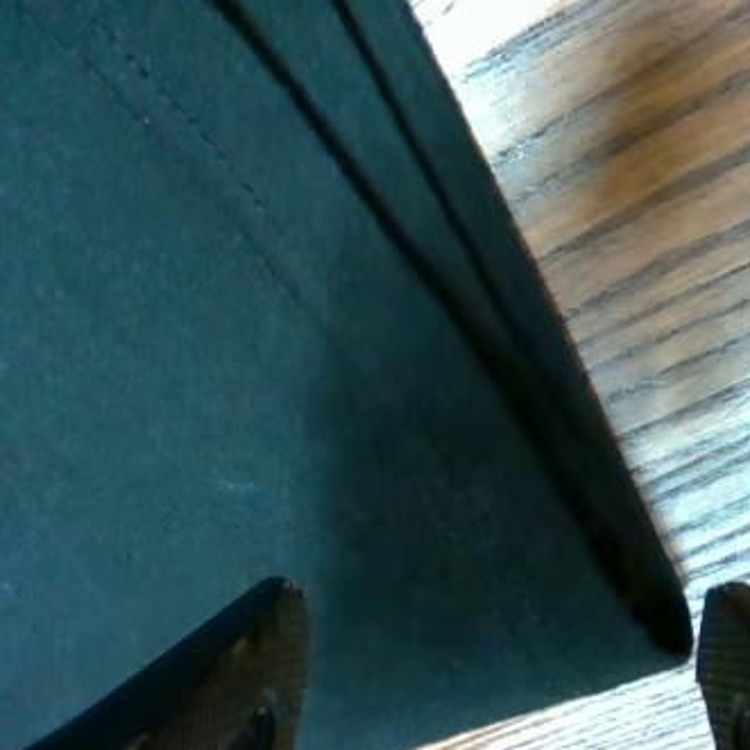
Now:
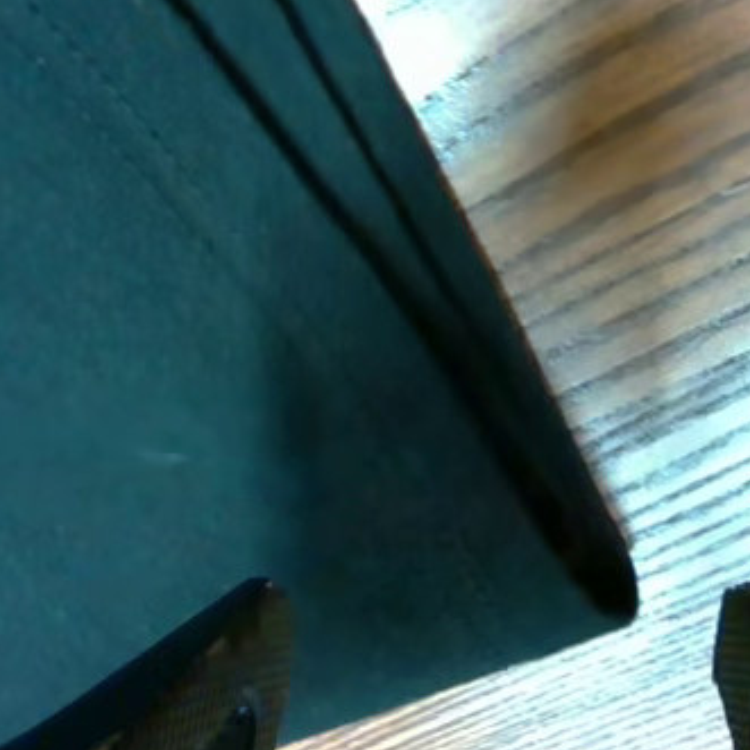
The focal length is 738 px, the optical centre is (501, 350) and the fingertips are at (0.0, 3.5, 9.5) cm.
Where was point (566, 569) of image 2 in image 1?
[627, 607]
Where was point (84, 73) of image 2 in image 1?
[186, 131]
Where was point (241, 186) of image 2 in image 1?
[326, 237]
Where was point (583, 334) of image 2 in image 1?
[644, 379]
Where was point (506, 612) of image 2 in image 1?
[566, 648]
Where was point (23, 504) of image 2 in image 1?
[103, 528]
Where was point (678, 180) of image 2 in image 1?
[742, 233]
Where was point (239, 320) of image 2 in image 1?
[316, 360]
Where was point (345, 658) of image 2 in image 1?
[406, 685]
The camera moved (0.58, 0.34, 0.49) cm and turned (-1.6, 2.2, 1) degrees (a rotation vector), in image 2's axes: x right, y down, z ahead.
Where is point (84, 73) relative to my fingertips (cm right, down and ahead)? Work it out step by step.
Same point in image 1: (186, 131)
Lens distortion: small
With the camera's turn undone = (186, 131) rotated by (1.6, -2.2, -1) degrees = (145, 110)
Disparity in x = 145 - 84 = 61 px
Pixels from centre = 145 - 501 = -356 px
Depth = (focal length × move right - pixels from centre × move ahead) / disparity = (738 × 0.58 - (-356) × 0.49) / 61 = (428.04 - (-174.44)) / 61 = 602.48 / 61 = 9.9 cm
Right of the camera = (x - centre x) × depth / focal length = (84 - 501) × 9.9 / 738 = -5.6 cm
Down from the camera = (y - centre y) × depth / focal length = (73 - 350) × 9.9 / 738 = -3.7 cm
From the fingertips = (right, down, depth) - fingertips = (-5.6, -3.7, 9.9) - (0.0, 3.5, 9.5) = (-5.6, -7.2, 0.4) cm
Would closing now pinch that exact spot? no
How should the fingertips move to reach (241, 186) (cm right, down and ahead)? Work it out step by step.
Same point in image 1: (326, 237)
Lens distortion: small
With the camera's turn undone = (326, 237) rotated by (1.6, -2.2, -1) degrees = (293, 218)
Disparity in x = 293 - 241 = 52 px
Pixels from centre = 293 - 501 = -208 px
Depth = (focal length × move right - pixels from centre × move ahead) / disparity = (738 × 0.58 - (-208) × 0.49) / 52 = (428.04 - (-101.92)) / 52 = 529.96 / 52 = 10.2 cm
Right of the camera = (x - centre x) × depth / focal length = (241 - 501) × 10.2 / 738 = -3.6 cm
Down from the camera = (y - centre y) × depth / focal length = (186 - 350) × 10.2 / 738 = -2.3 cm
From the fingertips = (right, down, depth) - fingertips = (-3.6, -2.3, 10.2) - (0.0, 3.5, 9.5) = (-3.6, -5.8, 0.7) cm
Would closing now pinch that exact spot? no
